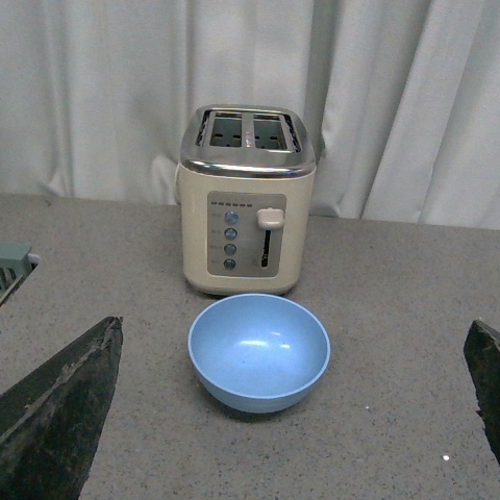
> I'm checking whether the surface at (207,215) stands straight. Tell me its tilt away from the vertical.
approximately 0 degrees
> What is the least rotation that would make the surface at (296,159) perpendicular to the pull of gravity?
approximately 6 degrees
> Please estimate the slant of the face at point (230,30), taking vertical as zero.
approximately 3 degrees
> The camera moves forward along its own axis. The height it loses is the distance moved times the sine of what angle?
approximately 32 degrees
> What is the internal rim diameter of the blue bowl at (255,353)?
approximately 5.1 in
